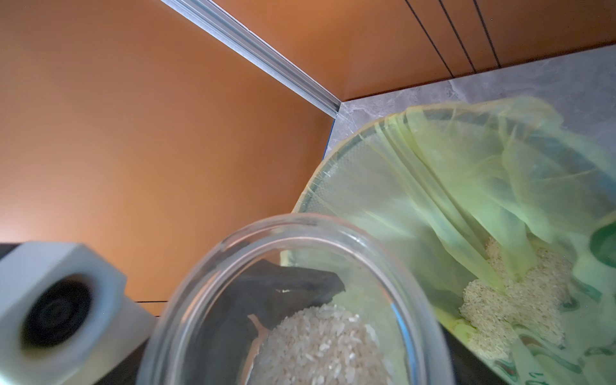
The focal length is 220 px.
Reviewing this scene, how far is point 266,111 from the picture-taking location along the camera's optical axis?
607mm

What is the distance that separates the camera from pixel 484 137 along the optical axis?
132 mm

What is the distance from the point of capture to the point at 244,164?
0.594 meters

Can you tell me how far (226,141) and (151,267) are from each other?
331mm

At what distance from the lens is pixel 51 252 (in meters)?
0.067

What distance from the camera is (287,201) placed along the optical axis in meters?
0.689

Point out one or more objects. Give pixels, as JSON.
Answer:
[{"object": "small clear lidless jar", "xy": [300, 223]}]

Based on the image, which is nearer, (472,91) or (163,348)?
(163,348)

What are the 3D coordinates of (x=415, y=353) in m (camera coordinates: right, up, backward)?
(0.041, -0.055, -0.077)

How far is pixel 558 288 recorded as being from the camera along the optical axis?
23.7 centimetres

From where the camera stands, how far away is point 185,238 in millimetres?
539

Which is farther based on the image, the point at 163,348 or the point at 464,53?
the point at 464,53

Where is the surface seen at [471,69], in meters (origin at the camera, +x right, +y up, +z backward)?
(0.331, 0.215, -0.419)

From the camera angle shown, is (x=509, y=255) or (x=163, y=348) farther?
(x=509, y=255)

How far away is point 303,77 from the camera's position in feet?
2.051

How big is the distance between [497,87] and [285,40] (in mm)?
435

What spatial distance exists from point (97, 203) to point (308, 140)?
537 millimetres

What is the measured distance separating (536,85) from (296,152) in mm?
517
